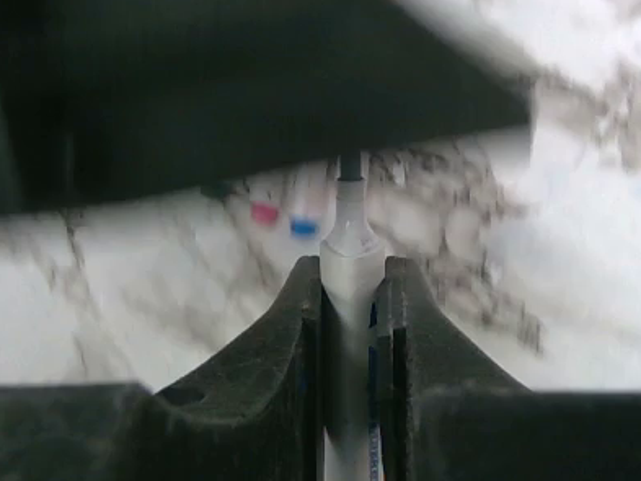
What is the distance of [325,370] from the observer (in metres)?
0.126

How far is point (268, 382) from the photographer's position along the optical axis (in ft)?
0.264

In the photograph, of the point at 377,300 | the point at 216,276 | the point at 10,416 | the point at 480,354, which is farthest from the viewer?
the point at 216,276

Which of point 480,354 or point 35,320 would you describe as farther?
point 35,320

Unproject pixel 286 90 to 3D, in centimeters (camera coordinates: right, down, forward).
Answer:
(-0.5, -2.3, 9.9)

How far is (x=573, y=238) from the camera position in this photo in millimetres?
247

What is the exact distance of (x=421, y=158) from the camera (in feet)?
0.867

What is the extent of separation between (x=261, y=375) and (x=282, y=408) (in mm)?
12

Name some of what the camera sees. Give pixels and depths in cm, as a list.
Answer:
- white pen (348, 245): 12.2 cm

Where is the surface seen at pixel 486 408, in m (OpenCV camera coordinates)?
(0.009, 0.009, 0.035)

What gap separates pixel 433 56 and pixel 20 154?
0.061 metres

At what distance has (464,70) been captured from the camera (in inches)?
3.91

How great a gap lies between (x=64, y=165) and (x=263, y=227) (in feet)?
0.588

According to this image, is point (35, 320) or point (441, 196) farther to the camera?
point (35, 320)

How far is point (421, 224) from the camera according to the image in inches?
10.32

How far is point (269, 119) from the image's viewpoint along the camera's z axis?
0.330 ft

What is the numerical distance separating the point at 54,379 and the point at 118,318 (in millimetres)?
38

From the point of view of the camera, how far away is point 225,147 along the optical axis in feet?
0.335
